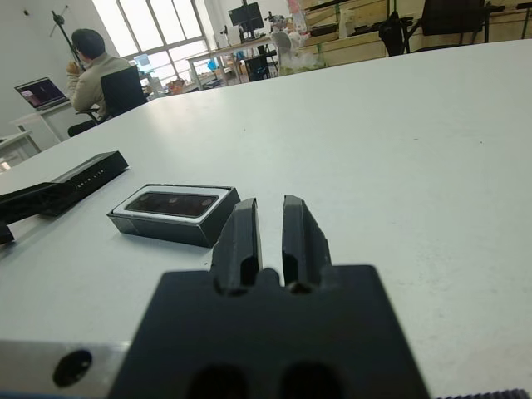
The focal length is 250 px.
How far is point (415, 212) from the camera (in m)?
0.157
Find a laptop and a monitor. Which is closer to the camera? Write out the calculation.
Laptop: at (37, 92), depth ≈ 214.9 cm
Monitor: at (247, 13), depth ≈ 327.9 cm
Comparison: 214.9 < 327.9
Closer: laptop
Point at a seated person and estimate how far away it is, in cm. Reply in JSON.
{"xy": [96, 62], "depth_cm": 177.3}
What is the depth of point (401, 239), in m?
0.142
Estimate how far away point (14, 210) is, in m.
0.260
